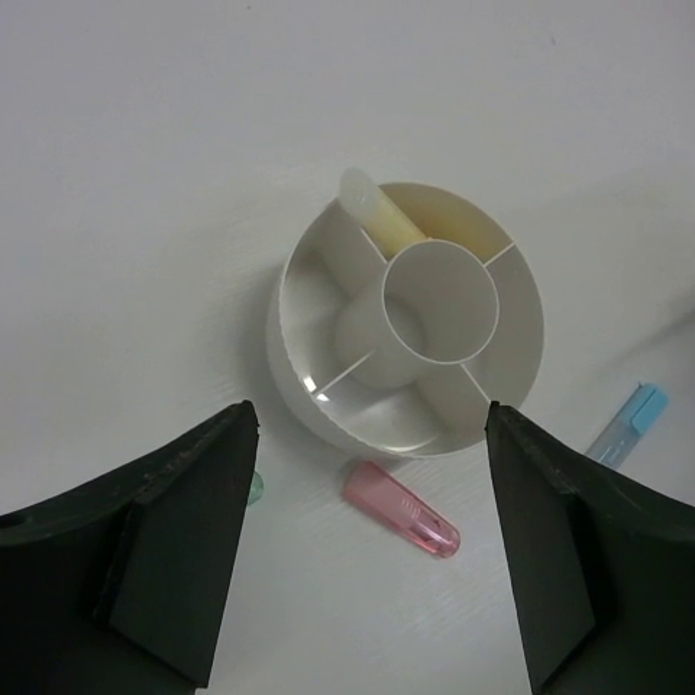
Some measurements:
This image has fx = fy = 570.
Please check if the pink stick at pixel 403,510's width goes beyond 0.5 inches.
Yes

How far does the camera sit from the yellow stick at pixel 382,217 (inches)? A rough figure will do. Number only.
12

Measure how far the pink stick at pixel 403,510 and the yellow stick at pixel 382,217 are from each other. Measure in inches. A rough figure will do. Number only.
7

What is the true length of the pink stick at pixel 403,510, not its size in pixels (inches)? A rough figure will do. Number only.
3

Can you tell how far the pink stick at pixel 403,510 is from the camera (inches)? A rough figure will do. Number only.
14

